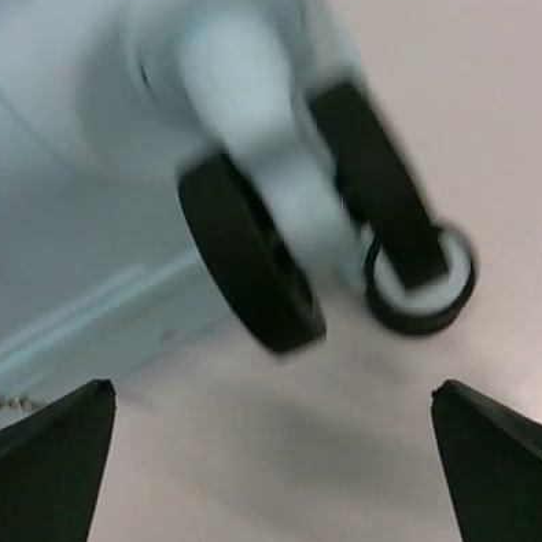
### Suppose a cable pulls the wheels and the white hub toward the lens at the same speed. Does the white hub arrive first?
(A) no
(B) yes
(A) no

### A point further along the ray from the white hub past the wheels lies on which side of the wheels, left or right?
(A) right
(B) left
(B) left

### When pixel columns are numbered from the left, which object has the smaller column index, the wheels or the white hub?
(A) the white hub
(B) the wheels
(B) the wheels

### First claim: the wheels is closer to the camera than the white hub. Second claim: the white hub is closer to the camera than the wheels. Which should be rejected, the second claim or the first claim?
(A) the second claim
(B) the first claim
(A) the second claim

